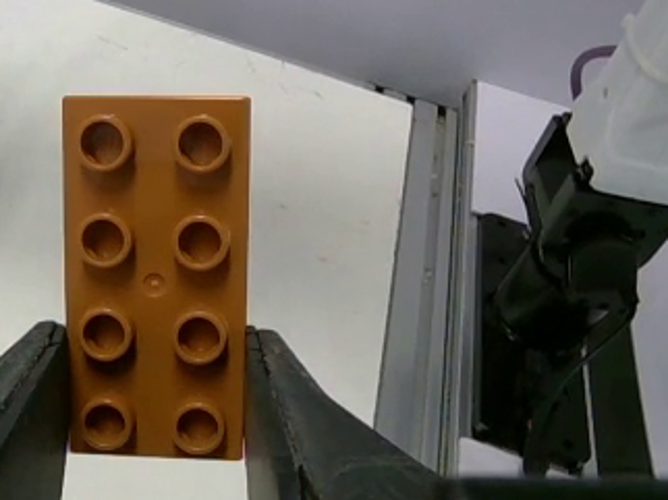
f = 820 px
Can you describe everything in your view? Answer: A brownish-orange toy building brick with eight round hollow studs sits between two dark gripper fingers, over a white surface. To the right are grey metal rails and a piece of black equipment with a cable, with a whitish translucent part above it.
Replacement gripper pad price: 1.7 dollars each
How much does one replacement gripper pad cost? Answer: 1.7 dollars
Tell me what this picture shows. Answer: It shows a brownish-orange toy building brick between the dark fingers of a gripper, with a white surface behind it and some black equipment off to the right.
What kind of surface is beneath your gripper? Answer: It is a plain white surface with a few faint marks on it.
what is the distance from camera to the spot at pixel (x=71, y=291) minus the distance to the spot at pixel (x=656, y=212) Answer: About -32.9 cm.
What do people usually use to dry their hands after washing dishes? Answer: A towel
